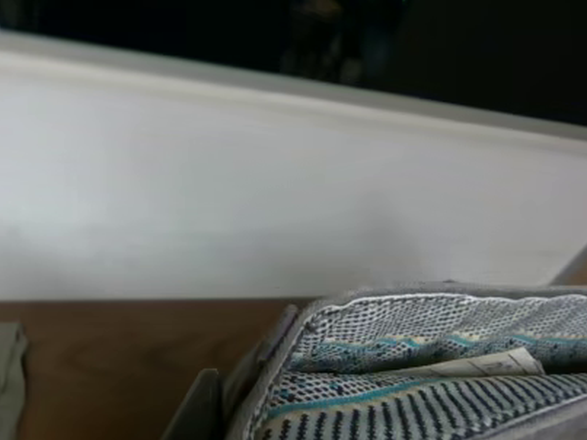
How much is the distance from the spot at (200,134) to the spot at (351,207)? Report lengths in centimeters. approx. 28.1 centimeters
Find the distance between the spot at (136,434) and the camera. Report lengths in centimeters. approx. 57.2 centimeters
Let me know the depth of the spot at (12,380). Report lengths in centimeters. approx. 52.7 centimeters
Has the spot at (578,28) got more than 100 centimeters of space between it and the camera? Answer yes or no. no
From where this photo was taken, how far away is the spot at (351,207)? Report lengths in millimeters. approx. 751 millimeters
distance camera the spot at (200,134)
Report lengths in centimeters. approx. 57.9 centimeters
